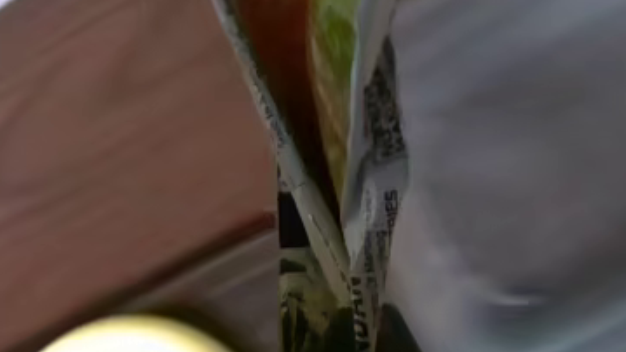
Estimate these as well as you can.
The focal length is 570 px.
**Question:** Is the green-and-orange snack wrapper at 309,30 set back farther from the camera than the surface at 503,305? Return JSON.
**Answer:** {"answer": false}

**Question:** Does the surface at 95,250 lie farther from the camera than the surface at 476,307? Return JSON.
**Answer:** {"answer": true}

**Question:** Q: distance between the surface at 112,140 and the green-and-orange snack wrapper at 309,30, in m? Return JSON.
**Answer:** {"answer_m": 0.278}

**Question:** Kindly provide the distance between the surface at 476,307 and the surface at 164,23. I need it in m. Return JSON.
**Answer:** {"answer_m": 0.243}

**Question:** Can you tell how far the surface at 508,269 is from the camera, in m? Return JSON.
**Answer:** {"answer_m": 0.254}

